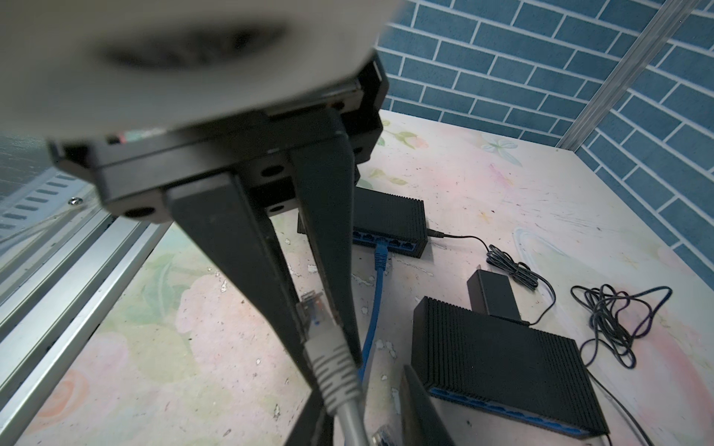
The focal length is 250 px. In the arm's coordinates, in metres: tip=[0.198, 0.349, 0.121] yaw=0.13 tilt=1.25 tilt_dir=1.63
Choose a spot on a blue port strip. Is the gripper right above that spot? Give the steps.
Blue port strip: at (452, 397)
Going straight down, the gripper lands at: (360, 377)
Gap right in the image ≈ 0.090 m
Gap up in the image ≈ 0.018 m (measured in the arm's xy plane; from this camera angle, the point appears below the landing spot)
Image right, in the arm's axes = (cos(yaw), sin(yaw)) = (cos(0.13), sin(0.13)) = (0.992, 0.130)
Image up, in the arm's axes = (-sin(yaw), cos(yaw)) = (-0.130, 0.992)
Move = gap right · image right + gap up · image up = 0.090 · (0.992, 0.130) + 0.018 · (-0.130, 0.992) = (0.087, 0.030) m
New position = tip + move = (0.198, 0.349) + (0.087, 0.030) = (0.285, 0.379) m
Length of the move = √(0.087² + 0.030²) = 0.092 m
Lined up (within 0.02 m)? 0.092 ≥ 0.02, so no
